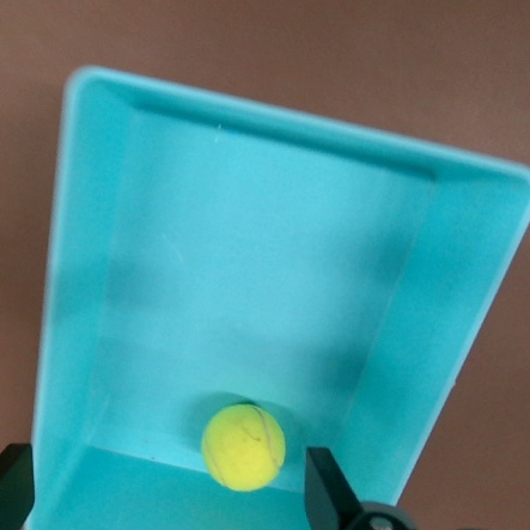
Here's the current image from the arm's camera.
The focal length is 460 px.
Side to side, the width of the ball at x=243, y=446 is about 6.4cm.
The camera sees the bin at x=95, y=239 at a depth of 31.3cm.
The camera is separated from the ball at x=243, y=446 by 33.2cm.
